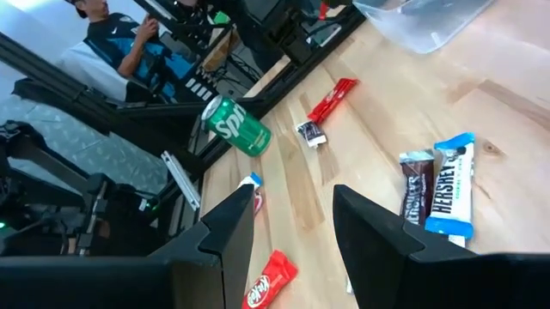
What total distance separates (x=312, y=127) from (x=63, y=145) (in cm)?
281.2

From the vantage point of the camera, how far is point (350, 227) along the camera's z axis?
0.089m

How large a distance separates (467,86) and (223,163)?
18.71 inches

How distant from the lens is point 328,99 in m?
0.440

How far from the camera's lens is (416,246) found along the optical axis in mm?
63

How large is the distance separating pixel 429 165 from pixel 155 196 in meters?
0.724

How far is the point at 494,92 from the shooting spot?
260 mm

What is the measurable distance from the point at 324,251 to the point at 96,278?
0.969 ft

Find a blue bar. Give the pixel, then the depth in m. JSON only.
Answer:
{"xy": [451, 185], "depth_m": 0.229}

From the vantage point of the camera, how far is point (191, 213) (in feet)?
2.017

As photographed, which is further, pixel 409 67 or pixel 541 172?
pixel 409 67

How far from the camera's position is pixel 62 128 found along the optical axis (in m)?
2.562

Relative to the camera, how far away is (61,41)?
9.855 feet

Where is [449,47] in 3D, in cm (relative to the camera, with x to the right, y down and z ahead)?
(20.9, -12.5, 33.0)

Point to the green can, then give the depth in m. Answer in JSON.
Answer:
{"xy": [236, 124], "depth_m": 0.479}

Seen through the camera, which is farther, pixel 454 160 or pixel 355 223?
pixel 454 160

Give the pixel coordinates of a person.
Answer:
[129,47]

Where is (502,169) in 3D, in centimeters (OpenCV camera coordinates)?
(18.3, 1.3, 22.1)

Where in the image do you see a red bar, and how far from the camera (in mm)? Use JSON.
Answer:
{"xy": [332, 98], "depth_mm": 433}

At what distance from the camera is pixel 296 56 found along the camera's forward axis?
55.0 centimetres
